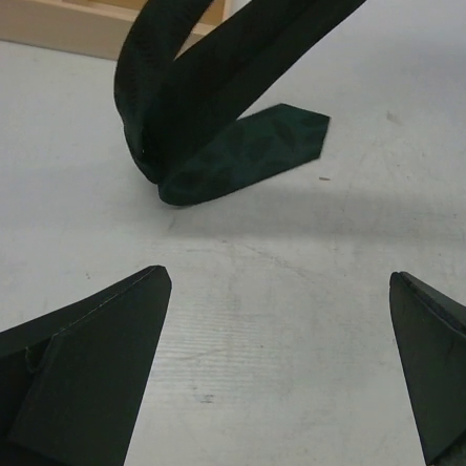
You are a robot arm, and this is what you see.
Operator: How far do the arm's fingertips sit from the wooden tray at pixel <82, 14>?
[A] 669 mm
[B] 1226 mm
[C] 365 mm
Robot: [C] 365 mm
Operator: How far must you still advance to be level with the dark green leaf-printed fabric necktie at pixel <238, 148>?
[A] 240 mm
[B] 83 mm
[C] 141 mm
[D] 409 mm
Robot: [A] 240 mm
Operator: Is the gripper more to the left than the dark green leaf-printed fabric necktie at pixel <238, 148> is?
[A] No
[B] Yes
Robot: [A] No
